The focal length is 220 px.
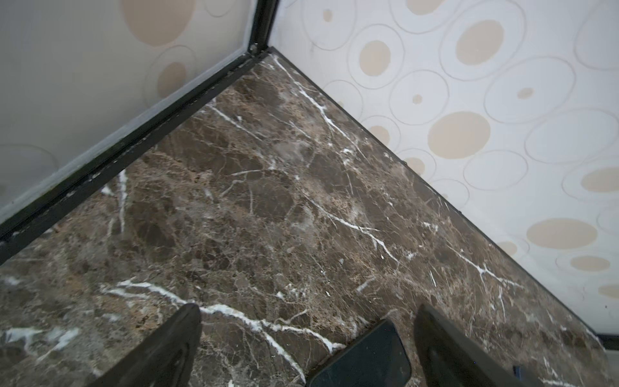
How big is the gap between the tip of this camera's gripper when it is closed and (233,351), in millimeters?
187

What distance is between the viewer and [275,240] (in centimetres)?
29.3

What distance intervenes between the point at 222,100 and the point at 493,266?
2.132ft

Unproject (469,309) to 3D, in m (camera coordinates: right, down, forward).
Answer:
(0.308, 0.205, 0.409)

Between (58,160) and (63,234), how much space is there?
0.093 metres

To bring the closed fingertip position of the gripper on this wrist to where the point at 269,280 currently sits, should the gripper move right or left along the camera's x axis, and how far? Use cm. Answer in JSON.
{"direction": "left", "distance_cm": 4.6}

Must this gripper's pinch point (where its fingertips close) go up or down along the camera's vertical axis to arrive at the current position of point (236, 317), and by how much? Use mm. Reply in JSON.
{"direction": "down", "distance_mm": 78}

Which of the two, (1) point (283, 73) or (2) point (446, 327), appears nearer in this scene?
(2) point (446, 327)

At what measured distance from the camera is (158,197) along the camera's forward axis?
251mm

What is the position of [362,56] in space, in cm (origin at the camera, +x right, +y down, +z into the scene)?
(10.6, -24.4, 41.2)

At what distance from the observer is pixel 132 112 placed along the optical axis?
29.8 cm

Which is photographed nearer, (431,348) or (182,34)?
(431,348)

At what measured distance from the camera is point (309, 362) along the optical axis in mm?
257

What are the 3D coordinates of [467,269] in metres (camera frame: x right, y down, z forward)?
(0.334, 0.147, 0.450)

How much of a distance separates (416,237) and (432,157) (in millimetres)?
189

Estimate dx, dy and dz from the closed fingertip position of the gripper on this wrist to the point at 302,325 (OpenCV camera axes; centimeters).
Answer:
(-0.4, 10.2, 17.5)

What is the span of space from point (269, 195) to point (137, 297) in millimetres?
177

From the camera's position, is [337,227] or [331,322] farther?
[337,227]

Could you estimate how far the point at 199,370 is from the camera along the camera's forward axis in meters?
0.212

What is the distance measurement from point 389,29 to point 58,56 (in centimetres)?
42.7

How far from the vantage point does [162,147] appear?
0.893 ft

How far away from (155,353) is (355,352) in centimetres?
27.3

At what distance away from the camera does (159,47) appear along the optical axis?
0.902 ft

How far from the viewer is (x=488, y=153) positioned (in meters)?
0.438

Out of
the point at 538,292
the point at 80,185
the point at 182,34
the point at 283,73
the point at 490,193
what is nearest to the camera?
the point at 80,185

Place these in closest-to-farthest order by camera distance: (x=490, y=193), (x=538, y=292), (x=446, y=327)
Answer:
(x=446, y=327) → (x=490, y=193) → (x=538, y=292)

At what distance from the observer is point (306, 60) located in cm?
46.0
